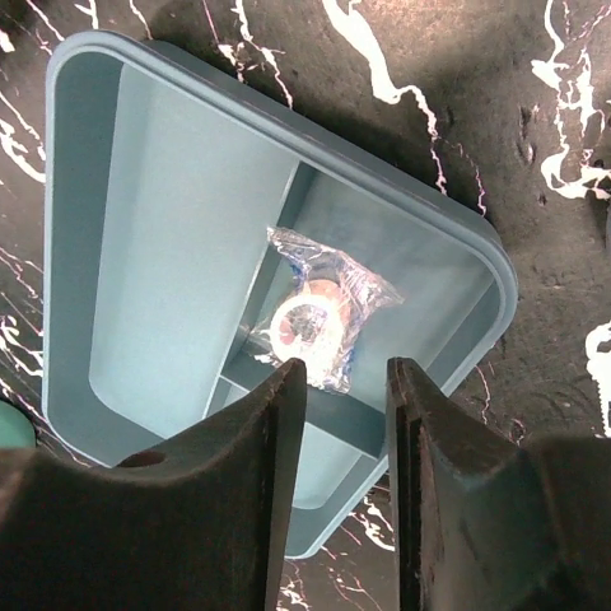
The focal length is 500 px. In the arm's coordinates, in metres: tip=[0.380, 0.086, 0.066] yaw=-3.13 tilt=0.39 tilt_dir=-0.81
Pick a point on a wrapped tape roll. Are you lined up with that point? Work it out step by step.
Wrapped tape roll: at (311, 320)
Going straight down, the gripper lands at: (369, 314)
Gap right in the image ≈ -0.022 m
Gap up in the image ≈ -0.008 m
Image right, in the arm's axes = (cos(yaw), sin(yaw)) = (cos(-3.13), sin(-3.13)) = (-1.000, -0.012)
Image up, in the arm's axes = (-sin(yaw), cos(yaw)) = (0.012, -1.000)
Move = gap right * image right + gap up * image up = -0.022 * (-1.000, -0.012) + (-0.008) * (0.012, -1.000) = (0.022, 0.008) m
Target = tip + move = (0.380, 0.086) + (0.022, 0.008) = (0.402, 0.094) m
Length of the move = sqrt(0.022^2 + 0.008^2) = 0.023 m
Lined up (within 0.02 m)? 0.023 >= 0.02, so no
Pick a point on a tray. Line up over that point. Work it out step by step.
Tray: at (169, 217)
Going straight down, the gripper lands at: (369, 314)
Gap right in the image ≈ -0.084 m
Gap up in the image ≈ 0.018 m
Image right, in the arm's axes = (cos(yaw), sin(yaw)) = (cos(-3.13), sin(-3.13)) = (-1.000, -0.012)
Image up, in the arm's axes = (-sin(yaw), cos(yaw)) = (0.012, -1.000)
Move = gap right * image right + gap up * image up = -0.084 * (-1.000, -0.012) + 0.018 * (0.012, -1.000) = (0.084, -0.017) m
Target = tip + move = (0.380, 0.086) + (0.084, -0.017) = (0.464, 0.069) m
Length of the move = sqrt(0.084^2 + (-0.017)^2) = 0.086 m
Already lined up (within 0.02 m)? 0.086 >= 0.02, so no
